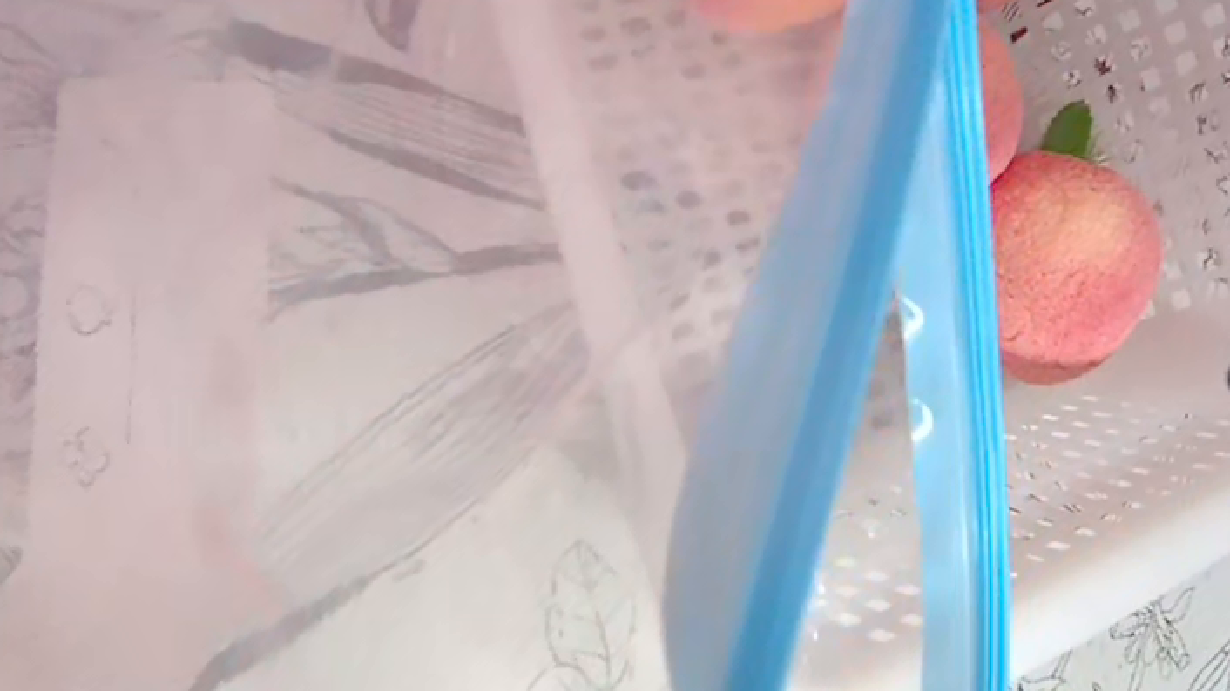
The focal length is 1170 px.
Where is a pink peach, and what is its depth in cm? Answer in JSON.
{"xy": [1081, 244], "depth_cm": 37.7}
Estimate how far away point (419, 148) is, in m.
0.354
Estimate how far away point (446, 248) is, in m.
0.353
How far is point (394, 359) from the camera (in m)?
0.339
